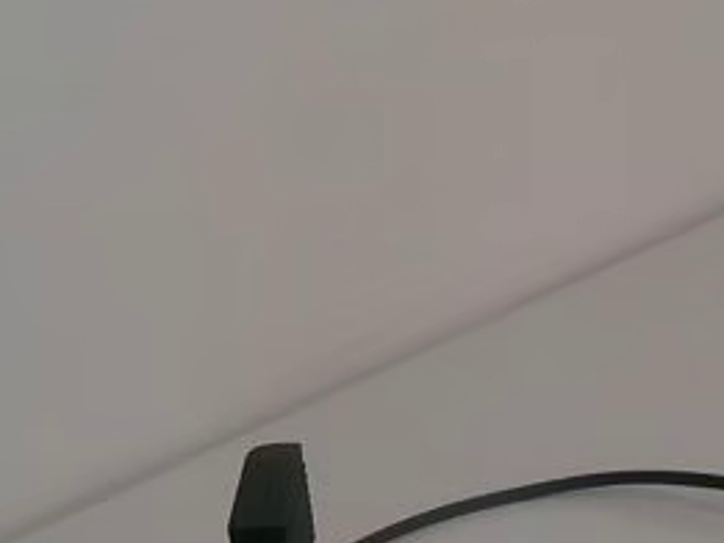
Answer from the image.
- In the actual world, the spot at (104,67) is how far from the spot at (278,181)? Measure in centimetres. Digits only.
= 8.2
- what is distance of the spot at (439,425) to the camera
Measure in centimetres. Digits only.
= 44.5
- Checking: how far is the spot at (278,181) from my camera right now? Measure in centimetres. Digits only.
= 46.6
- Distance from camera to the spot at (104,67): does it exceed 90 centimeters?
= no
